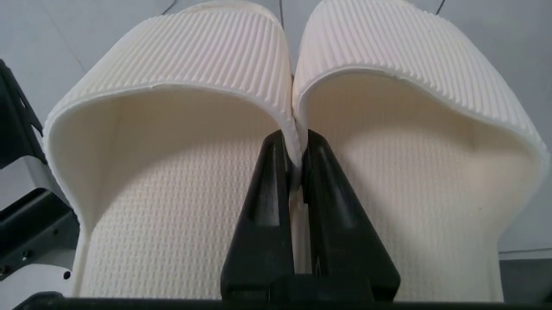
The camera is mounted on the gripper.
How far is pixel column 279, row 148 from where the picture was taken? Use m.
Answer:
Approximately 0.10 m.
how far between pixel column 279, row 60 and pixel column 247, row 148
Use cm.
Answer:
Approximately 4 cm.
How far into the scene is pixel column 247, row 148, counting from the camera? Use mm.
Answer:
Approximately 138 mm.
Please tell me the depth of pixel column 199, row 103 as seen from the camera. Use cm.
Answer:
Approximately 14 cm.
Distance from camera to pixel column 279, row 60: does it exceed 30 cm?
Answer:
No.
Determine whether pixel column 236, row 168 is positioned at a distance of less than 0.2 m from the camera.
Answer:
Yes.
